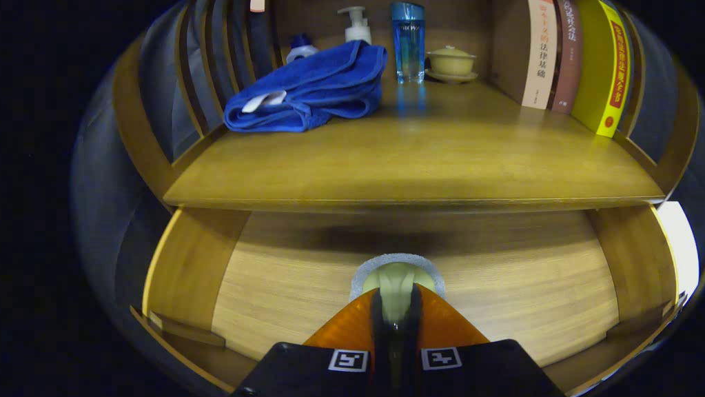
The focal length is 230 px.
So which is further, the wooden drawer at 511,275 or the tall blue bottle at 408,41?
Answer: the tall blue bottle
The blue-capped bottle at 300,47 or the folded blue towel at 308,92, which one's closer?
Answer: the folded blue towel
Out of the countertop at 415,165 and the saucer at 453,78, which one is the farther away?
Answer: the saucer
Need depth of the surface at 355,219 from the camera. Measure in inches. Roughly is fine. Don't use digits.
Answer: eleven inches
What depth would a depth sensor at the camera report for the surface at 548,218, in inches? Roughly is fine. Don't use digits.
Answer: eight inches
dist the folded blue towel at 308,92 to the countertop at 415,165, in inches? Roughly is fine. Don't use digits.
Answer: six inches
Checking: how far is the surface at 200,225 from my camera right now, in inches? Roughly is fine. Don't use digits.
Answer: nine inches
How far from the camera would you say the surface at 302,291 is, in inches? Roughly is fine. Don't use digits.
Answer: nine inches
